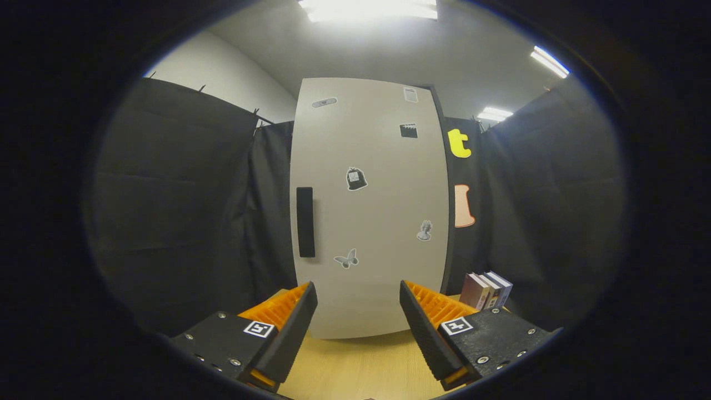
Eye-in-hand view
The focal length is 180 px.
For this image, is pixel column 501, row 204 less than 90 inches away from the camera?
Yep.

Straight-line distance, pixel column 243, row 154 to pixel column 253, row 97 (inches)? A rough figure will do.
The distance of pixel column 243, row 154 from pixel column 253, row 97 is about 40 inches.

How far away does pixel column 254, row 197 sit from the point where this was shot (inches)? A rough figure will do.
Pixel column 254, row 197 lies at roughly 44 inches from the camera.

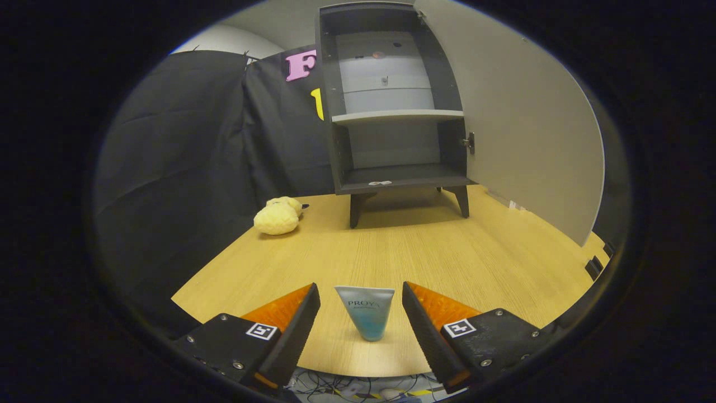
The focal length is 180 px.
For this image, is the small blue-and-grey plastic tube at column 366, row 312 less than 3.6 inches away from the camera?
Nope.

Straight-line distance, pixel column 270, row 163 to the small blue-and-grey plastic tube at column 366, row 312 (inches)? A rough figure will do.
The distance of pixel column 270, row 163 from the small blue-and-grey plastic tube at column 366, row 312 is about 41 inches.

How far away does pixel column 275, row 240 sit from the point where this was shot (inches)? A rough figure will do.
Pixel column 275, row 240 lies at roughly 19 inches from the camera.

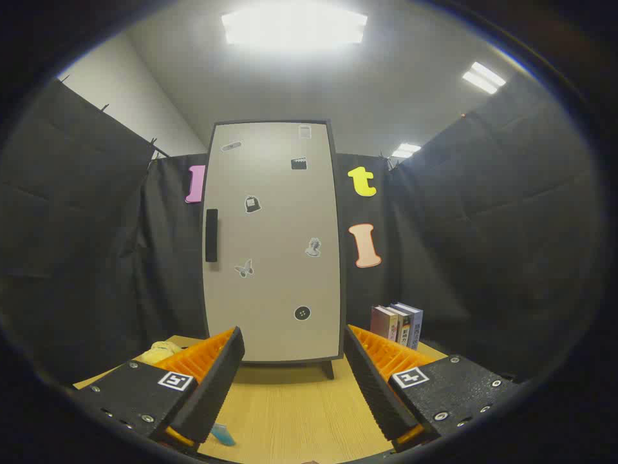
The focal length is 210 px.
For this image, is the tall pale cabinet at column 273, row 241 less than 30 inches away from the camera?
Yep.

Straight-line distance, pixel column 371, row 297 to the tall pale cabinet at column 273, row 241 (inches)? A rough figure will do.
The distance of pixel column 371, row 297 from the tall pale cabinet at column 273, row 241 is about 44 inches.

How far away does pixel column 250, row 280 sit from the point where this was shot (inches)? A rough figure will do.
Pixel column 250, row 280 lies at roughly 19 inches from the camera.

